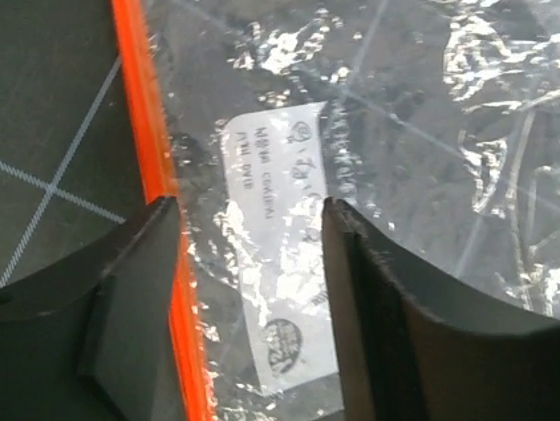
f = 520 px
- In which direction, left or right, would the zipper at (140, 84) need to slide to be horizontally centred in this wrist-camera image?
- right
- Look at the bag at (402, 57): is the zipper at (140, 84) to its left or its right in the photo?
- left
